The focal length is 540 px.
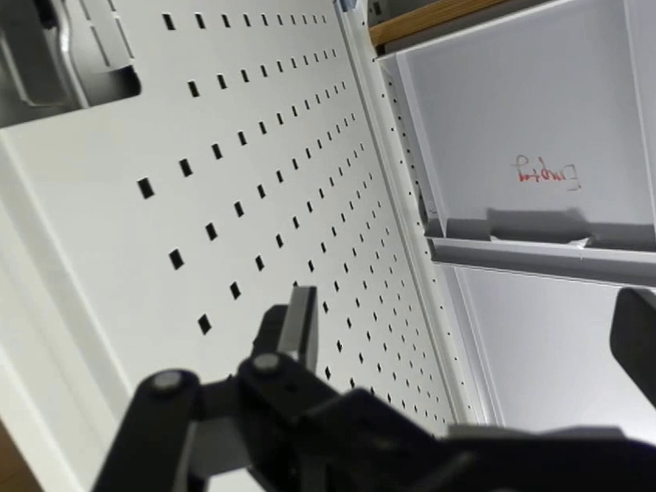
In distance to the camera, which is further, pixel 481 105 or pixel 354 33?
pixel 354 33

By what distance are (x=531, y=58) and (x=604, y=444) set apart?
550 millimetres

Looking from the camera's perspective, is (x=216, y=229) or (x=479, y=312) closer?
(x=216, y=229)

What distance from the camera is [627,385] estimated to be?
25.15 inches

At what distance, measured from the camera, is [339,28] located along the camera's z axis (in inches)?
26.51

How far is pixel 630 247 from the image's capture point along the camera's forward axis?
55.4cm

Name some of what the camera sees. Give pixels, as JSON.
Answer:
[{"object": "metal latch", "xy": [36, 40]}]

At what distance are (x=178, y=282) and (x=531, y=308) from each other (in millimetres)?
548

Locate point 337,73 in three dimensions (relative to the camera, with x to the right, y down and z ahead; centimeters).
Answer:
(1.2, -19.9, 62.1)

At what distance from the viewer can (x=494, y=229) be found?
694mm

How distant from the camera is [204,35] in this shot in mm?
356

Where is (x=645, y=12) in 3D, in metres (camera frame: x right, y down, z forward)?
(0.275, -0.202, 0.451)

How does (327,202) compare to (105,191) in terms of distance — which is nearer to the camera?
(105,191)

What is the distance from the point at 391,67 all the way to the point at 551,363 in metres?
0.453

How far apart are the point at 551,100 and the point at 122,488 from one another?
57.6cm

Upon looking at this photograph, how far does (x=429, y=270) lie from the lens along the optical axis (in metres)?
0.798

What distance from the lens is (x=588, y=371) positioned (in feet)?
2.215

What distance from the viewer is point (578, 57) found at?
515mm
